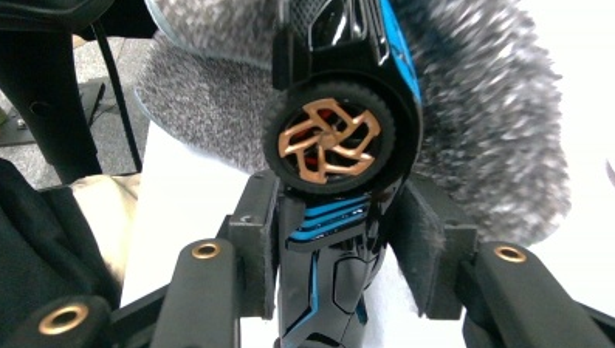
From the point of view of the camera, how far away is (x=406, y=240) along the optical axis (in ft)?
0.274

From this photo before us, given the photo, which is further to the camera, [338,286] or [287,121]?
[338,286]

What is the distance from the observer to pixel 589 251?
0.597 feet

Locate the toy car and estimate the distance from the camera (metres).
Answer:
(340, 139), 0.071 metres

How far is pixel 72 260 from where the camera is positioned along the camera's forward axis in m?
0.246

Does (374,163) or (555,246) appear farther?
(555,246)

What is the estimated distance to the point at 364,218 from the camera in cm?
8.0

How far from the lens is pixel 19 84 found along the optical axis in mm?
356

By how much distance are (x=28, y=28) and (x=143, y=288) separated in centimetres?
26.8

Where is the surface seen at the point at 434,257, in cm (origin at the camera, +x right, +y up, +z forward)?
(2.6, -1.7, 7.0)

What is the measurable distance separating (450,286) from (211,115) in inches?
6.27

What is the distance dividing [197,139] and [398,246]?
0.155 metres

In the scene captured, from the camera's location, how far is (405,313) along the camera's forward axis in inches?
6.34

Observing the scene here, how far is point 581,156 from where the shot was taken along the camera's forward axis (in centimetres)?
22.3

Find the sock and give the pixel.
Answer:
(487, 124)

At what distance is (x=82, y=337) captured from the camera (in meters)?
0.045

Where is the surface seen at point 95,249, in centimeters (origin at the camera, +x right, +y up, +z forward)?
(-17.4, -6.2, 27.3)

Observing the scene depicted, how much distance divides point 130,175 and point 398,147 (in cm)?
36.8

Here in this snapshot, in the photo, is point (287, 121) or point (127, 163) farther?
point (127, 163)
